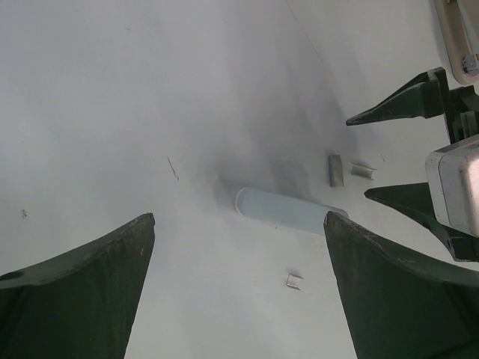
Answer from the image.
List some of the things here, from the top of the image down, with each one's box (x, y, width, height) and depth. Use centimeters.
beige plastic tray: [435, 0, 44, 85], 35.6 cm
small metal piece: [329, 155, 15, 32], 32.5 cm
small metal piece: [351, 164, 25, 16], 33.3 cm
light blue cylinder: [235, 188, 114, 47], 26.7 cm
small metal piece: [286, 274, 18, 16], 31.1 cm

